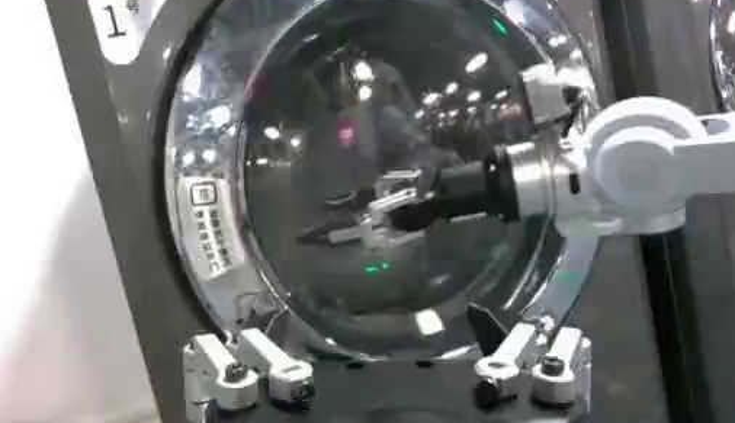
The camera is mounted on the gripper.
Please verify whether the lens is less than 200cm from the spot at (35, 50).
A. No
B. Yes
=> B
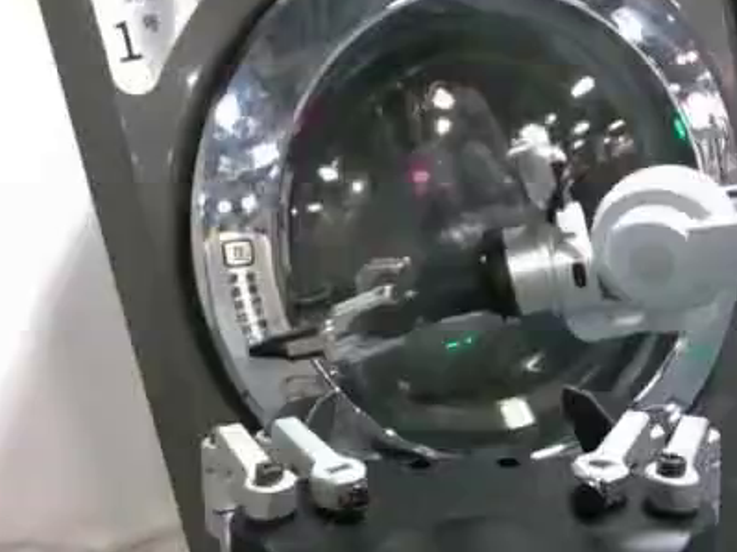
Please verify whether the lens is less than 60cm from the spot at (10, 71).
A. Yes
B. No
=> B
